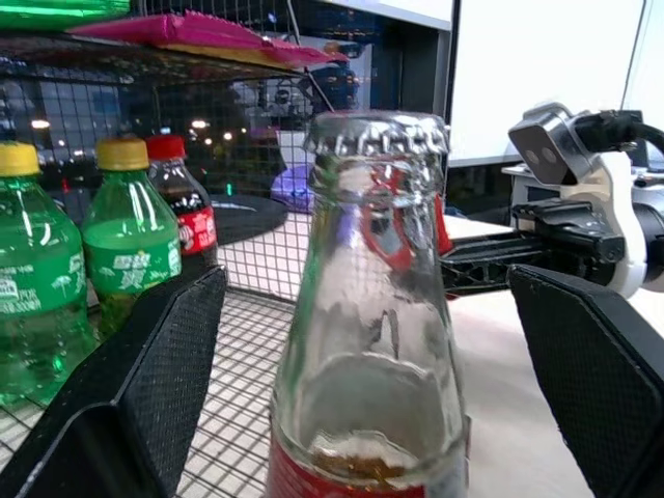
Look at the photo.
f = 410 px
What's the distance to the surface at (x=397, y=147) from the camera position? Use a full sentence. The z-distance from the camera to the surface at (x=397, y=147) is 84 millimetres.
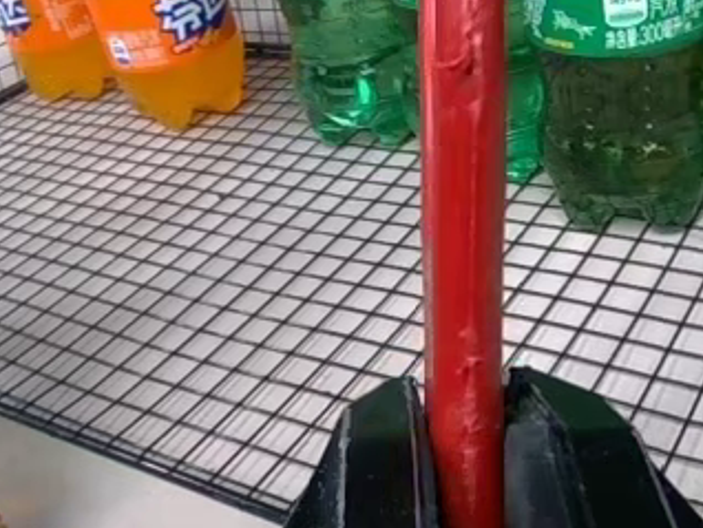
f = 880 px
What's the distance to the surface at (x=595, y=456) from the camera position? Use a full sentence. The z-distance from the camera to the surface at (x=595, y=456) is 72 millimetres.
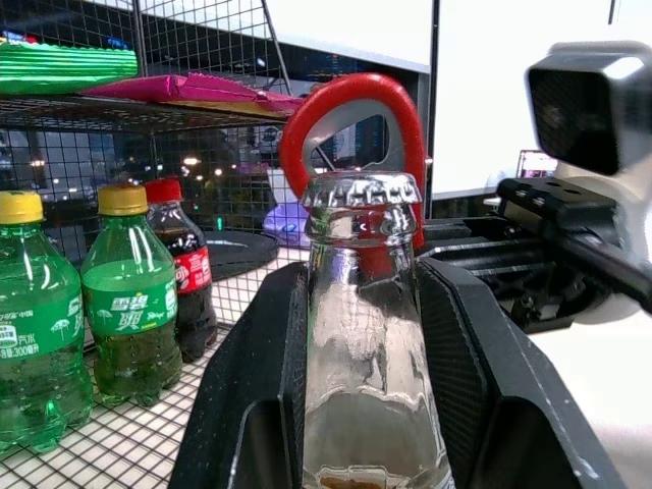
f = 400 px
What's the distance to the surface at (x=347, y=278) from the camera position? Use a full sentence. The z-distance from the camera to the surface at (x=347, y=278) is 89 millimetres.
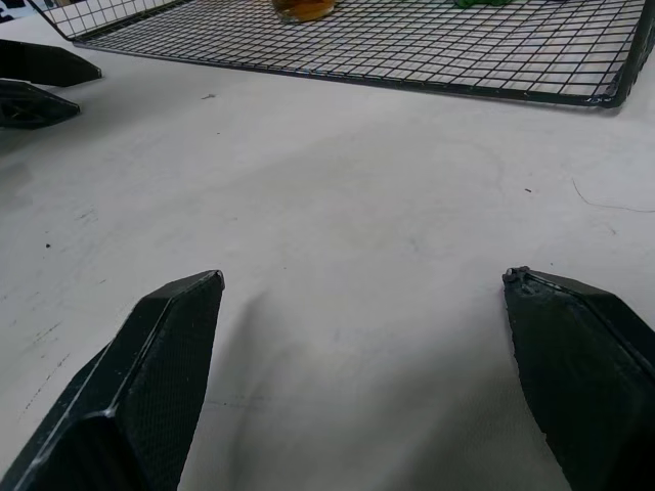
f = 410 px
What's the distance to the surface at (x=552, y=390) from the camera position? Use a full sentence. The z-distance from the camera to the surface at (x=552, y=390) is 75 millimetres.
